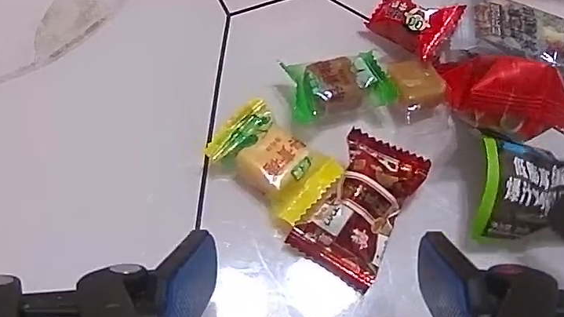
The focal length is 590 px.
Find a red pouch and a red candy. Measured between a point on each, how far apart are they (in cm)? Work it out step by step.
Red pouch: pixel (345, 235), depth ≈ 20.2 cm
Red candy: pixel (515, 97), depth ≈ 21.0 cm
Offset across the image ≈ 8.0 cm
Depth offset = 21.0 - 20.2 = 0.8 cm
Distance = √(offset across the image² + depth offset²) = √(8.0² + 0.8²) = 8.0 cm
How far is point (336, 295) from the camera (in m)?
0.203
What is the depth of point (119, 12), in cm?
25.8
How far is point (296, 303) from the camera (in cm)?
19.9
